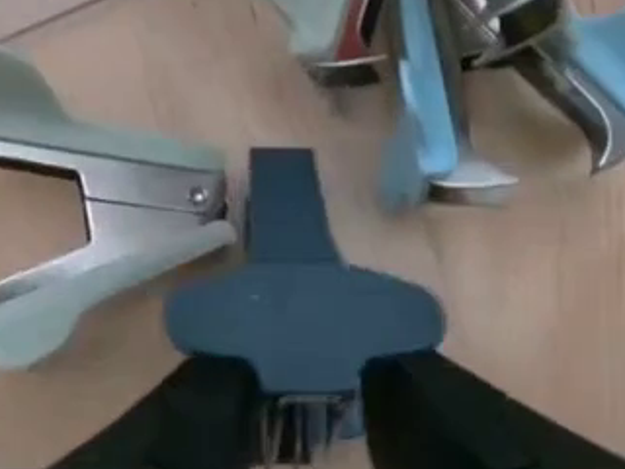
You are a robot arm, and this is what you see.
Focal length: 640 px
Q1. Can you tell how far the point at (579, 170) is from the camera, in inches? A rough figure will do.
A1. 5 inches

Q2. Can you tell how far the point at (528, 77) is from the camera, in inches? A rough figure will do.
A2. 5 inches

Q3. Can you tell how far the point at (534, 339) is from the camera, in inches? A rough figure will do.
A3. 5 inches

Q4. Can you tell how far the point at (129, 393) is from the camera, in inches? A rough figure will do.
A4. 5 inches

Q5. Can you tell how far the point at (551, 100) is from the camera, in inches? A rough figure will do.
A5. 5 inches

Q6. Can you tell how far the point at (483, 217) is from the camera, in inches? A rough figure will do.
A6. 5 inches

